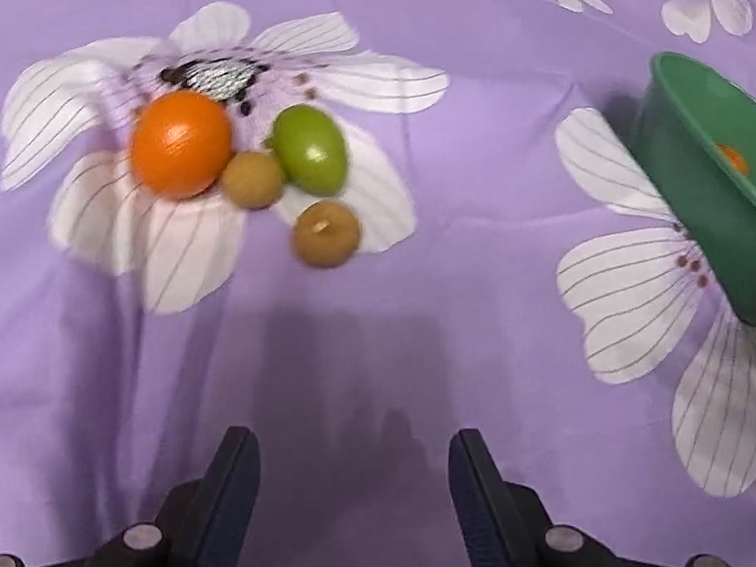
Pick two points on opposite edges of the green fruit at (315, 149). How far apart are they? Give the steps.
Real size ≈ 3.1 cm
Endpoints: (282, 170), (343, 132)
Size in pixels = √((343 − 282)² + (170 − 132)²) = 72 px
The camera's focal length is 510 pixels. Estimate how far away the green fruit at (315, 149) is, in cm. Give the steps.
Depth = focal length × real size / size in pixels = 510 × 3.1 / 72 = 22.0 cm
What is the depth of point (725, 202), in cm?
19.8
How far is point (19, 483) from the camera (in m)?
0.107
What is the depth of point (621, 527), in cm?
16.2
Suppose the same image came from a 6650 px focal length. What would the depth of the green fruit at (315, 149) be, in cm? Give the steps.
Depth = focal length × real size / size in pixels = 6650 × 3.1 / 72 = 286.3 cm
